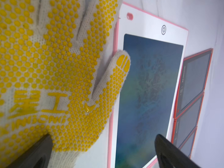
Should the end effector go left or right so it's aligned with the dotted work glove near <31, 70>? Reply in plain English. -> To grasp the dotted work glove near <31, 70>, the jaws have to slide left.
